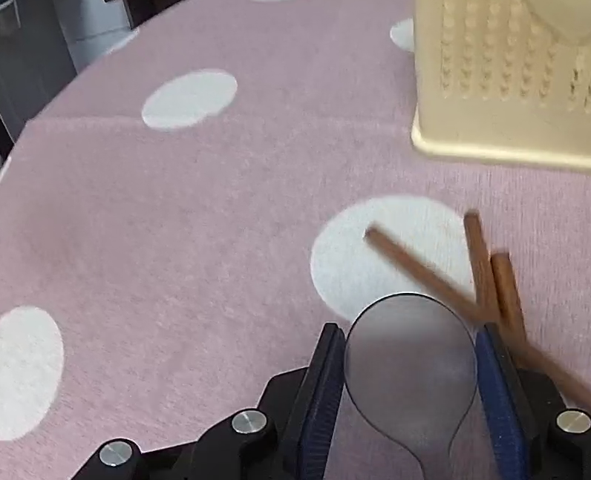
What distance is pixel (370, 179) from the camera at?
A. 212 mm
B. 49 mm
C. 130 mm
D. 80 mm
A.
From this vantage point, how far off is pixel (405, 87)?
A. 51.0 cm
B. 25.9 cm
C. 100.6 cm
B.
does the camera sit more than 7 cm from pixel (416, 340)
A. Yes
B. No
A.
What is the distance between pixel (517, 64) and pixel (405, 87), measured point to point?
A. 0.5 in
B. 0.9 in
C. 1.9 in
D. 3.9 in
D.
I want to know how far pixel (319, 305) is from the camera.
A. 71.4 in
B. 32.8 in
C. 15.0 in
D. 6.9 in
D.
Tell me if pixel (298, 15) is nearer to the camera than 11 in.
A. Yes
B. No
B.
